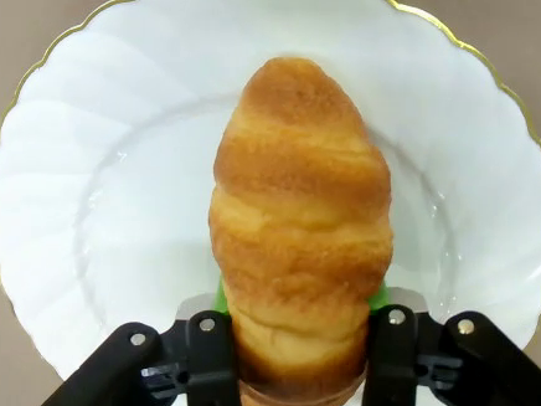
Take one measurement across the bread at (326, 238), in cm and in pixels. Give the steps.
True size ≈ 4.6 cm
Endpoints: (211, 238), (392, 238)
Size in the image = 392 - 211 = 181 px
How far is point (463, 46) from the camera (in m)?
0.12
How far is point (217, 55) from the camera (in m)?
0.13
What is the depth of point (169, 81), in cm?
13.2
